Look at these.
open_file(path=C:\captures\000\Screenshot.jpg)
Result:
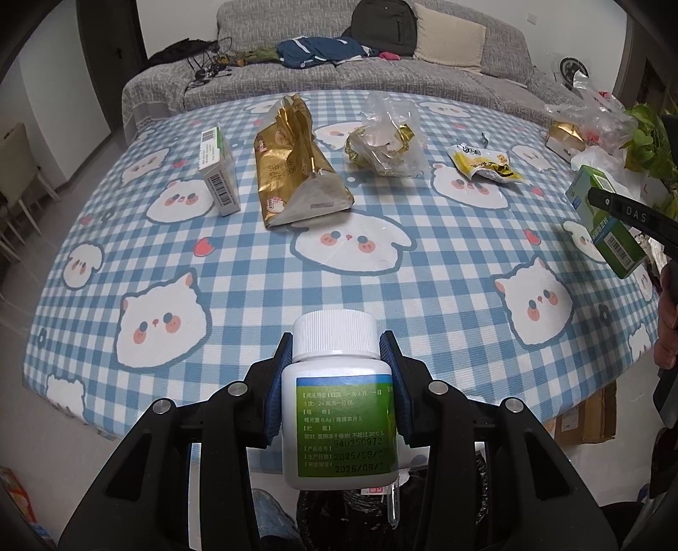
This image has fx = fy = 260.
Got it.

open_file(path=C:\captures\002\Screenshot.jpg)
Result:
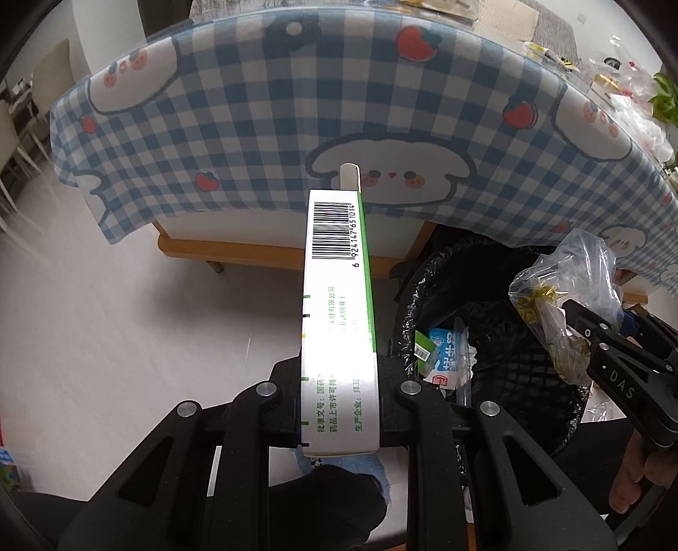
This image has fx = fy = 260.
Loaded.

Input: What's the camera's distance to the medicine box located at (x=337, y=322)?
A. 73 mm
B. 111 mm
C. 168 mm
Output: A. 73 mm
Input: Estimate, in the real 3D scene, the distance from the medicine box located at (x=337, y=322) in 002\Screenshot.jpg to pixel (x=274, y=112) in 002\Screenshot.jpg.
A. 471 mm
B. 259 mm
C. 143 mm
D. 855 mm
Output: C. 143 mm
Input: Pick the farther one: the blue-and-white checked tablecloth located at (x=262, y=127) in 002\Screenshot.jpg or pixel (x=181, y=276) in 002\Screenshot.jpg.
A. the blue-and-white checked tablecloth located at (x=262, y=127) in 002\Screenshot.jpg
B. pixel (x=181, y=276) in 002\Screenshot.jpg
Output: B. pixel (x=181, y=276) in 002\Screenshot.jpg
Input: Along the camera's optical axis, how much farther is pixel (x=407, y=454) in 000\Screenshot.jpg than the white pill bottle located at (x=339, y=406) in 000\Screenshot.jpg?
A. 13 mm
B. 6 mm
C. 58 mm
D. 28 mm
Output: C. 58 mm
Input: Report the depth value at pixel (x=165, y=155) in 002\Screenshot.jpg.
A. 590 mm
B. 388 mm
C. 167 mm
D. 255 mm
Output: C. 167 mm
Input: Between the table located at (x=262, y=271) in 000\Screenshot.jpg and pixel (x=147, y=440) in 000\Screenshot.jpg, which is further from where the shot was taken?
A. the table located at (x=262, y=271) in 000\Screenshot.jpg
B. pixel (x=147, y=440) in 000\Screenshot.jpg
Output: A. the table located at (x=262, y=271) in 000\Screenshot.jpg
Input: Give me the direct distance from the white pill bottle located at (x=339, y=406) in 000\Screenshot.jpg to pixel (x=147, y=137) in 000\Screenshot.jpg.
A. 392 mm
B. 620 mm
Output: B. 620 mm
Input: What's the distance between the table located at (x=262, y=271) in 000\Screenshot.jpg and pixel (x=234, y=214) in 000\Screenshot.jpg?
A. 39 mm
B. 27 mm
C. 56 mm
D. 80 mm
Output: D. 80 mm
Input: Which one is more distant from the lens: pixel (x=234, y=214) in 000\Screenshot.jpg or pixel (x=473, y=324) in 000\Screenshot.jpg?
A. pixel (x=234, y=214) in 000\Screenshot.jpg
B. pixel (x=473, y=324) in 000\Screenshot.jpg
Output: A. pixel (x=234, y=214) in 000\Screenshot.jpg
